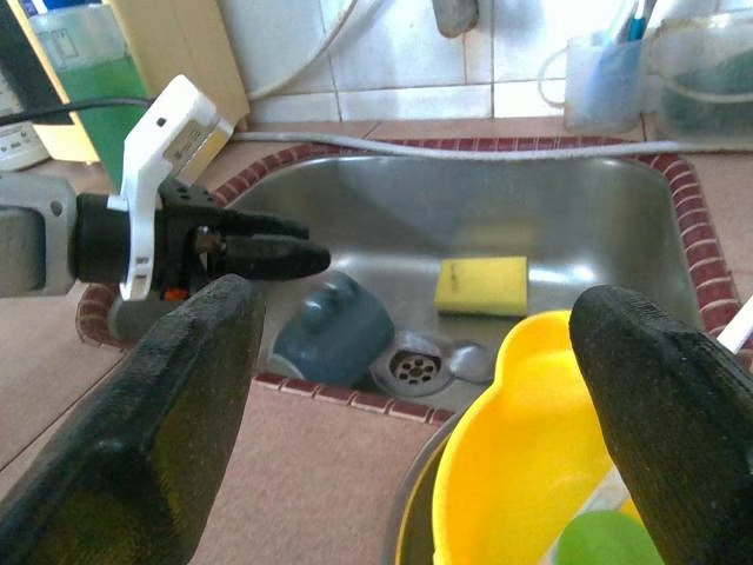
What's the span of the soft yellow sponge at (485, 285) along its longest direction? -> around 9.3 cm
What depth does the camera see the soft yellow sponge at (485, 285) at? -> around 49.9 cm
